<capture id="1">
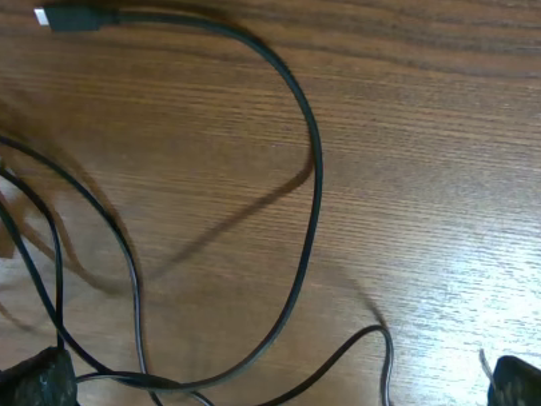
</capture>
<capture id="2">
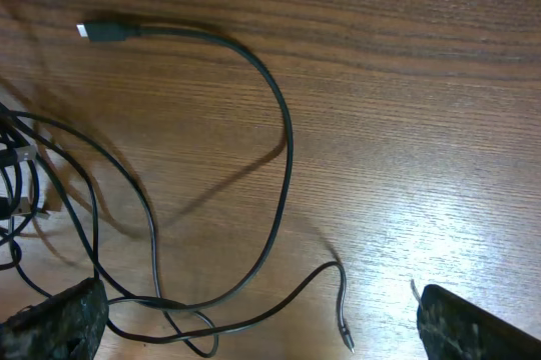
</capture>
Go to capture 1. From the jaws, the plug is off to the left as seen in the photo.
